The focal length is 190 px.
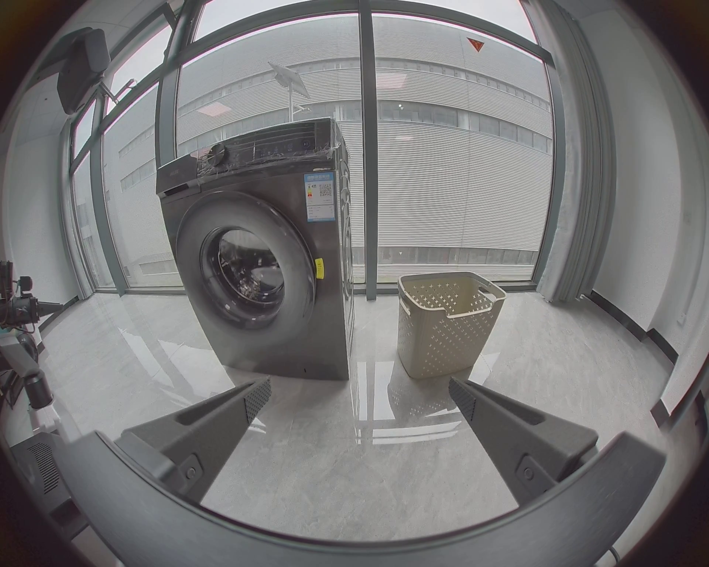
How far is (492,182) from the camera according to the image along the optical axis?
1.020m

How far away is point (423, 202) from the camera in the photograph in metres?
1.112

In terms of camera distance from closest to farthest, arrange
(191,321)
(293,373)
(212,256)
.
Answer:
(212,256) → (293,373) → (191,321)

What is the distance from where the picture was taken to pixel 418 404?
605mm

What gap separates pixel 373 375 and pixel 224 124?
5.684 feet

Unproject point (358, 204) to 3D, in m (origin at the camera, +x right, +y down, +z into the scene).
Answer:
(0.015, -0.458, 1.082)

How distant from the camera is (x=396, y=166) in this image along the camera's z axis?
1.014 metres

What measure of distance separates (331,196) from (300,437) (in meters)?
0.715

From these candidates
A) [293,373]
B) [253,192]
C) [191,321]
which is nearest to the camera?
[253,192]

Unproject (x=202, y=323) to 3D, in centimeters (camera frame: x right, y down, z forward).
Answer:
(-60.4, 16.2, 62.9)

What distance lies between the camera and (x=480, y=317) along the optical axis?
23.06 inches

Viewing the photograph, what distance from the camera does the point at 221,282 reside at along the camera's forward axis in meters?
0.576

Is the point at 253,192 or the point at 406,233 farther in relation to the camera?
the point at 406,233

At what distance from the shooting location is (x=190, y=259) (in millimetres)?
484

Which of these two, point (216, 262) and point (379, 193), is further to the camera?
point (379, 193)

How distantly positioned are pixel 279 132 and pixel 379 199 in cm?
83.4

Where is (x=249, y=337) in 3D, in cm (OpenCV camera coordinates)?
(-38.7, 20.2, 63.5)

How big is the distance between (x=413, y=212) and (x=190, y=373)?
1.511 m

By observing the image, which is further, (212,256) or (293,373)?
(293,373)

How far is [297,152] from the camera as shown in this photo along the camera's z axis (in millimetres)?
367

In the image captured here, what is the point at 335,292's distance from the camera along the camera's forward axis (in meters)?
0.527

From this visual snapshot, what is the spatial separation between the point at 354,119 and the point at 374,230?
0.690 metres

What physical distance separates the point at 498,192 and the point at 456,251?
0.518m
